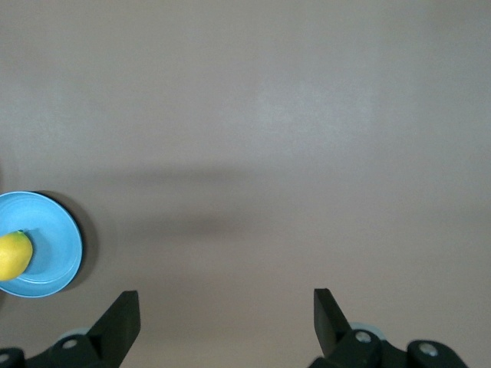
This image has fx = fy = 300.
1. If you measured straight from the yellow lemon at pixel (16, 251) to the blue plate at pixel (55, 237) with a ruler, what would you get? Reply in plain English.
The real-world distance between the yellow lemon at pixel (16, 251) and the blue plate at pixel (55, 237) is approximately 5.8 cm.
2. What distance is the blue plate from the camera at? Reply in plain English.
Along the camera's viewing axis, the blue plate is 53.2 cm out.
